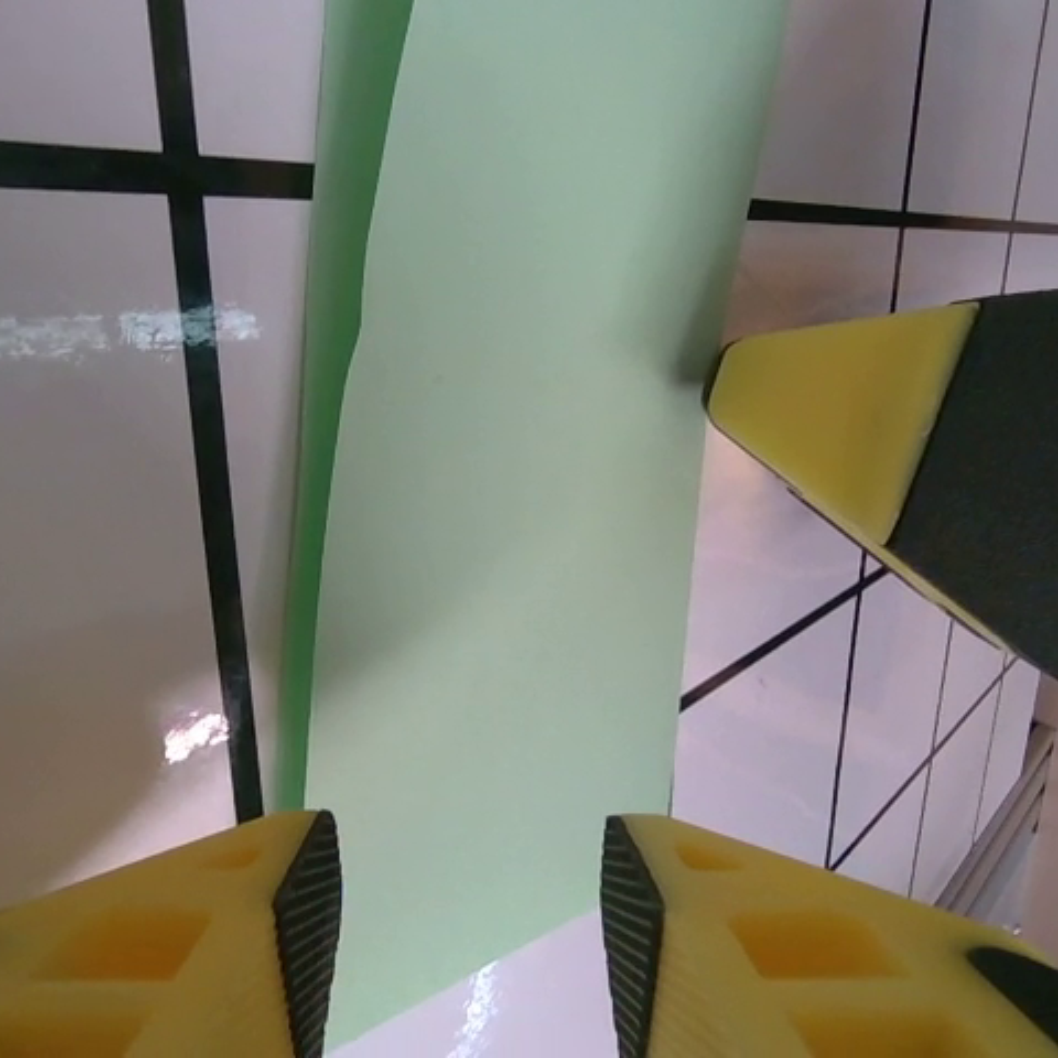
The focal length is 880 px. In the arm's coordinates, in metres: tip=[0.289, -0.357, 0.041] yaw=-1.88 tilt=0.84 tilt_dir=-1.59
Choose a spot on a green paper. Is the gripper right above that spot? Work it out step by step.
Green paper: pixel (574, 144)
Spot straight below the gripper: (300, 755)
Offset right in the picture ≈ 0.052 m
Offset up in the picture ≈ 0.081 m
Picture right, in the arm's axes = (cos(yaw), sin(yaw)) = (cos(-1.88), sin(-1.88)) = (-0.304, -0.953)
Picture up, in the arm's axes = (-sin(yaw), cos(yaw)) = (0.953, -0.304)
Move = offset right * picture right + offset up * picture up = 0.052 * (-0.304, -0.953) + 0.081 * (0.953, -0.304) = (0.061, -0.074) m
New position = tip + move = (0.289, -0.357) + (0.061, -0.074) = (0.350, -0.431) m
Length of the move = sqrt(0.061^2 + (-0.074)^2) = 0.096 m
Lined up (within 0.02 m)? 0.096 >= 0.02, so no
